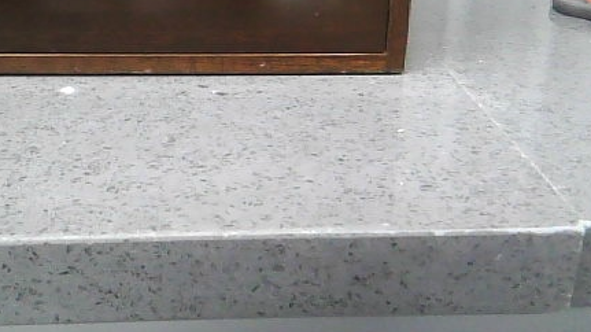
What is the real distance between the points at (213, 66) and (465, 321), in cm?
21.1
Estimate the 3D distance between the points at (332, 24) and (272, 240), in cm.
18.8
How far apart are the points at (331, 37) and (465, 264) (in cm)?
18.8
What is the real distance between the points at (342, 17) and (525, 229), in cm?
18.8
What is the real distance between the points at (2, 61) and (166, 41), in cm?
10.3
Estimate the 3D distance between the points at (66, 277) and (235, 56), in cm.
19.8
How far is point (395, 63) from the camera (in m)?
0.414
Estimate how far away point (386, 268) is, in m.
0.263
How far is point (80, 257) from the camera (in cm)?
25.8
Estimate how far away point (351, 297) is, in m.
0.268
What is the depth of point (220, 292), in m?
0.266
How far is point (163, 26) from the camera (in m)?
0.409
